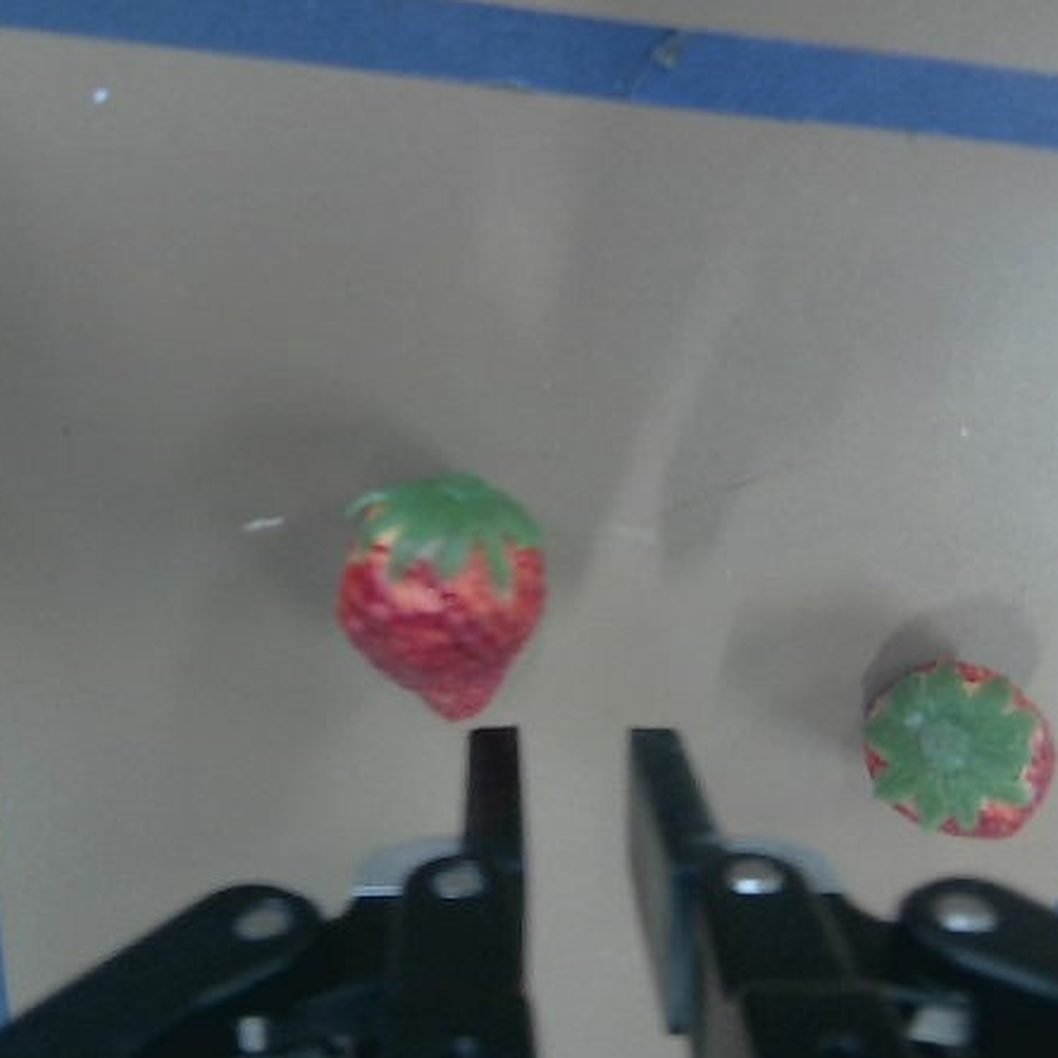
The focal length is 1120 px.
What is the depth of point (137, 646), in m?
0.181
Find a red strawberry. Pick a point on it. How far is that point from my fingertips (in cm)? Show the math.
Where the fingertips would meet: at (577, 799), depth ≈ 15.9 cm
Red strawberry: at (444, 589), depth ≈ 16.2 cm
Ahead = object depth - fingertip depth = 16.2 - 15.9 = 0.3 cm
Right of the fingertips ≈ -1.9 cm
Down from the fingertips ≈ -3.0 cm
Total distance = √(ahead² + right² + down²) = √(0.3² + (-1.9)² + (-3.0)²) = 3.6 cm
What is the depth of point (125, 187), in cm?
14.4
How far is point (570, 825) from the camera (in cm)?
21.7
